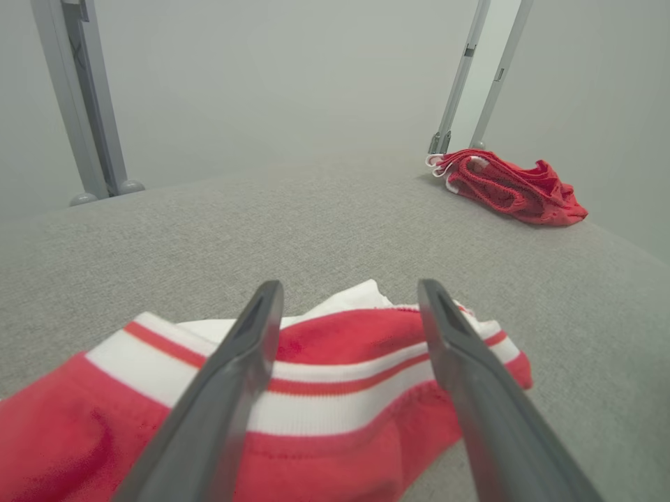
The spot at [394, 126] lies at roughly 99.6 centimetres from the camera.
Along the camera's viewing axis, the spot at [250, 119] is 68.4 centimetres out.
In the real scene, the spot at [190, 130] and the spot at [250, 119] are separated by 11.9 centimetres, point to point.
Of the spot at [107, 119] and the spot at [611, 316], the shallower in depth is the spot at [611, 316].
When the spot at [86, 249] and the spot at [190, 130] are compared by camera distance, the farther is the spot at [190, 130].
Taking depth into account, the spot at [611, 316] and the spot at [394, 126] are 85.1 centimetres apart.
